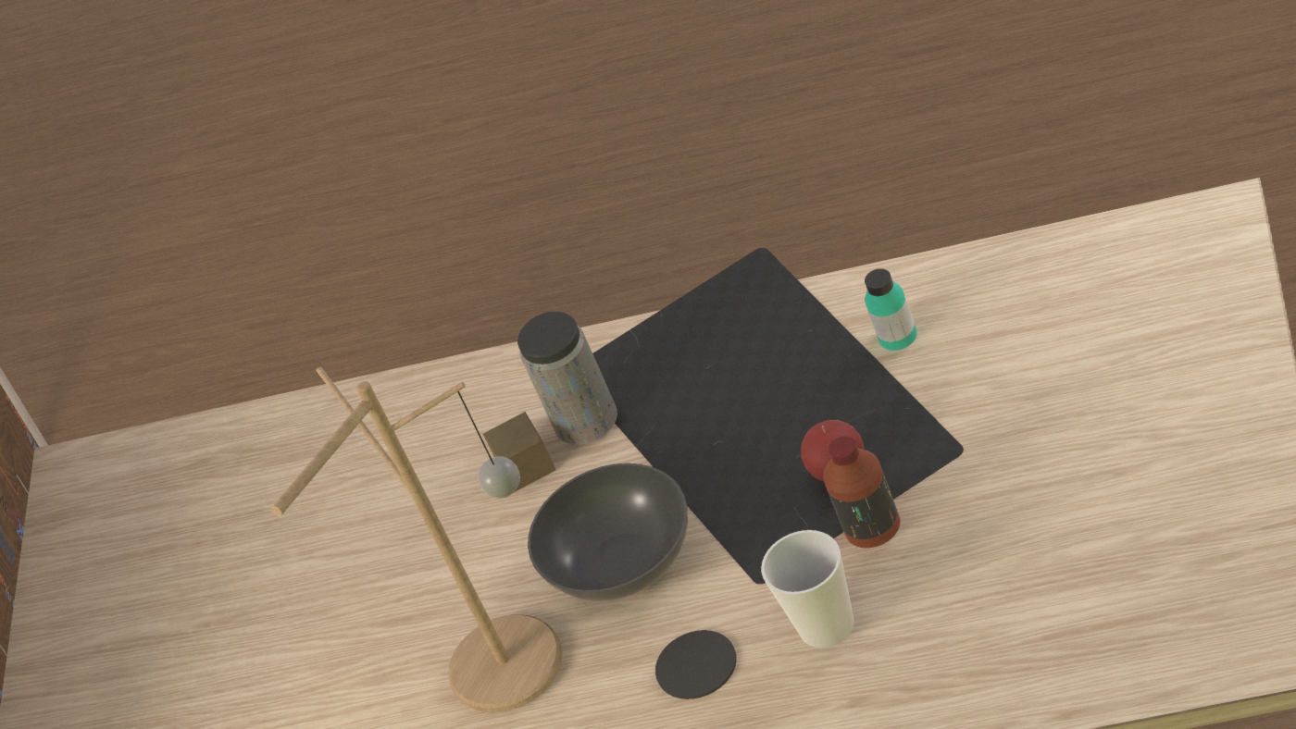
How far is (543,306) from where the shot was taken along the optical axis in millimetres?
5307

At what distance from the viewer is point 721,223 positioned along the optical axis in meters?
5.32

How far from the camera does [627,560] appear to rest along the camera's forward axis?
4.03m

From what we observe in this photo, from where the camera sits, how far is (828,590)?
3.80 metres

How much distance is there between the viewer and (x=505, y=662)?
3.96 meters

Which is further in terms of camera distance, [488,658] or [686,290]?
[686,290]

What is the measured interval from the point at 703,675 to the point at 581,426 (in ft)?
1.27

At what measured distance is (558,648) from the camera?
12.989 ft

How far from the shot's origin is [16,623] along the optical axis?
4.24 m

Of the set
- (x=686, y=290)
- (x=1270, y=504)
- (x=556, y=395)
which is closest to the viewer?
(x=1270, y=504)

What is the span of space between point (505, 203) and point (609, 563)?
5.020 ft

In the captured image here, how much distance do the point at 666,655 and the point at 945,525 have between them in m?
0.33

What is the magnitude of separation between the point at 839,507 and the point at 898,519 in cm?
7.8

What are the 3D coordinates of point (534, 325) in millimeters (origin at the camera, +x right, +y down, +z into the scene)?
(-126, -44, 4101)

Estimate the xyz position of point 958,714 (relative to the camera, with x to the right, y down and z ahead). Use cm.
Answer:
(31.7, 35.7, 375.8)

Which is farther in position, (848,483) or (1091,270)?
(1091,270)

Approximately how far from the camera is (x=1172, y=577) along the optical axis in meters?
3.80

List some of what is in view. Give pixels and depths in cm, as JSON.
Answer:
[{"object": "cup", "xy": [810, 586], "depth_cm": 388.7}, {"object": "coaster", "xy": [695, 664], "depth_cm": 389.9}]
